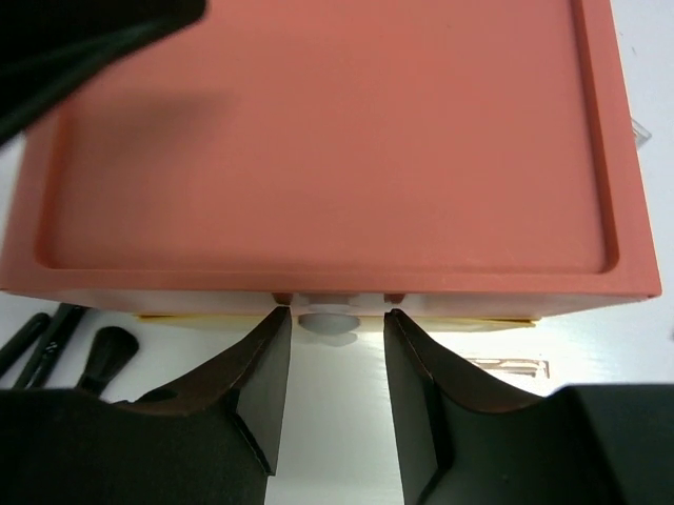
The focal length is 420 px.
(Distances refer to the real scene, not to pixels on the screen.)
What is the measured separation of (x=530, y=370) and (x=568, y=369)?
0.02m

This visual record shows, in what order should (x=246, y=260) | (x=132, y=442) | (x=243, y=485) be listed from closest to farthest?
(x=132, y=442) → (x=243, y=485) → (x=246, y=260)

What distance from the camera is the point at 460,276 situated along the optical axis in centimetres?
11.1

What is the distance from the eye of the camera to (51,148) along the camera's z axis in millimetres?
120

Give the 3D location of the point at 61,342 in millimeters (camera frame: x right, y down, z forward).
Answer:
(-173, 52, 250)

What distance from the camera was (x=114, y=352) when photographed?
0.25 metres

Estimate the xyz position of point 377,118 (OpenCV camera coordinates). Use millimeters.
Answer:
(10, -42, 125)

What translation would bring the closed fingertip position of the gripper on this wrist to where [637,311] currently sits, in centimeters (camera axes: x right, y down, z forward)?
(18.5, 1.2, 10.6)

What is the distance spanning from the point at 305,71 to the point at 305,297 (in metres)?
0.07

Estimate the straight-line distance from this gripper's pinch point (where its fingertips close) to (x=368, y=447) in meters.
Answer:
0.13

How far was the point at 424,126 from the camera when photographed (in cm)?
12.4

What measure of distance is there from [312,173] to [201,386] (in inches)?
2.65

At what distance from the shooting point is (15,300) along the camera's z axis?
0.26 metres

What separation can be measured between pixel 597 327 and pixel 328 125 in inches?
8.74

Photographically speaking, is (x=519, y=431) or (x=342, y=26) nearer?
(x=519, y=431)

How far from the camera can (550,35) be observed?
0.426 feet

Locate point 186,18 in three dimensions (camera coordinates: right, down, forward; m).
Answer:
(-0.031, -0.047, 0.080)

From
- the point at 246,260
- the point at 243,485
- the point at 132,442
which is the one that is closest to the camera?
the point at 132,442

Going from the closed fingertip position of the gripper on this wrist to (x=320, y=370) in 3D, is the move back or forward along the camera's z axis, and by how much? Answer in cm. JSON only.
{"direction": "forward", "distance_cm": 10.0}

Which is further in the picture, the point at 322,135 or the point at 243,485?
the point at 322,135

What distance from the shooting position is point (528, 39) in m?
0.13

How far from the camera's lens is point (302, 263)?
0.378ft

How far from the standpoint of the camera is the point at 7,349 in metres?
0.25

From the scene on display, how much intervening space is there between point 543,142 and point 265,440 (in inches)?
4.43

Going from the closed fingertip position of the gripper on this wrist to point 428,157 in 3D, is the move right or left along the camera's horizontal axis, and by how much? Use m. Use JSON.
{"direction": "right", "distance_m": 0.027}

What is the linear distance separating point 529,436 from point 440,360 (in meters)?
0.05
